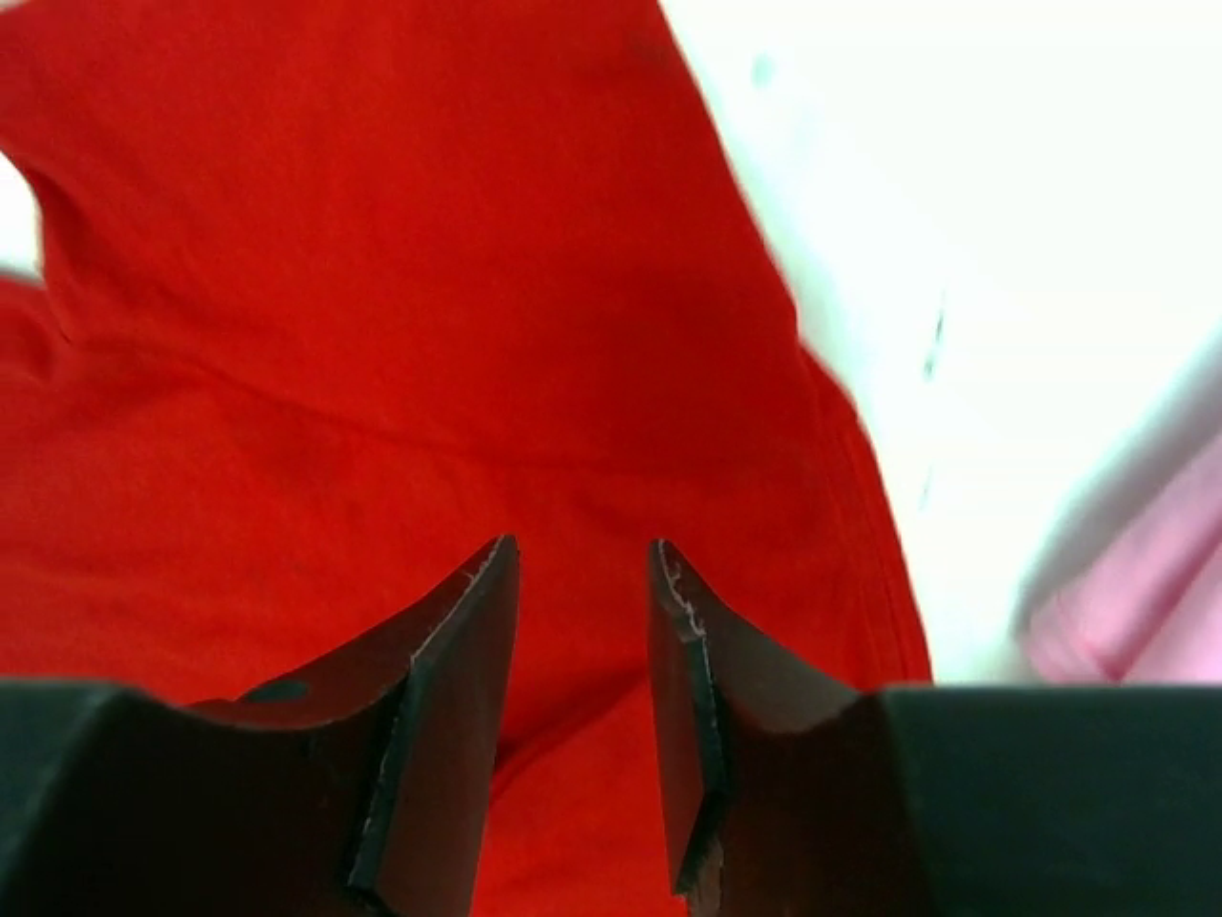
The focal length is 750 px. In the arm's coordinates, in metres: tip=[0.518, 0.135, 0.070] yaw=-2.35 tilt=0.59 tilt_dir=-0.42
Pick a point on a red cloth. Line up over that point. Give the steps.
Red cloth: pixel (413, 285)
Where the gripper would land: (632, 471)
Offset right in the picture ≈ -0.057 m
Offset up in the picture ≈ 0.046 m
Picture right, in the arm's axes = (cos(yaw), sin(yaw)) = (cos(-2.35), sin(-2.35)) = (-0.703, -0.711)
Picture up, in the arm's axes = (-sin(yaw), cos(yaw)) = (0.711, -0.703)
Move = offset right × picture right + offset up × picture up = -0.057 × (-0.703, -0.711) + 0.046 × (0.711, -0.703) = (0.073, 0.008) m
Target = tip + move = (0.518, 0.135) + (0.073, 0.008) = (0.591, 0.143) m
Length of the move = √(0.073² + 0.008²) = 0.073 m
Already lined up (within 0.02 m)? 0.073 ≥ 0.02, so no
